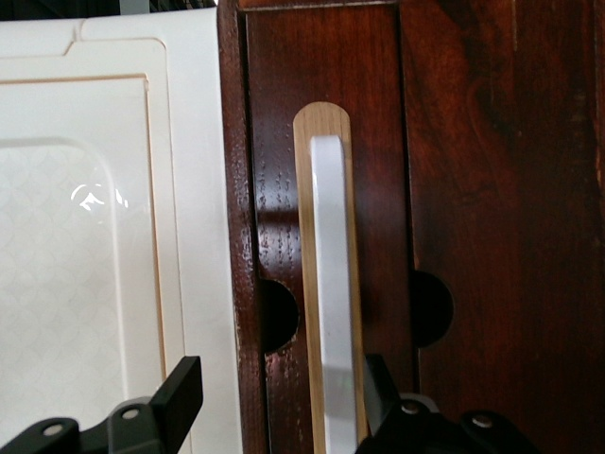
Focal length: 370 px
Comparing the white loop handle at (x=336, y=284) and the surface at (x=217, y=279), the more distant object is the surface at (x=217, y=279).
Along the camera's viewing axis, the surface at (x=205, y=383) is 198mm out.
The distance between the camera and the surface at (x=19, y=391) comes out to 203mm.
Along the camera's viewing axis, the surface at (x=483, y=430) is 96mm out.
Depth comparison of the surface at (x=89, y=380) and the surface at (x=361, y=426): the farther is the surface at (x=89, y=380).
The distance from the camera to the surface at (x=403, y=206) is 186mm.
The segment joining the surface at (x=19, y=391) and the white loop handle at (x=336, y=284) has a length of 189mm.
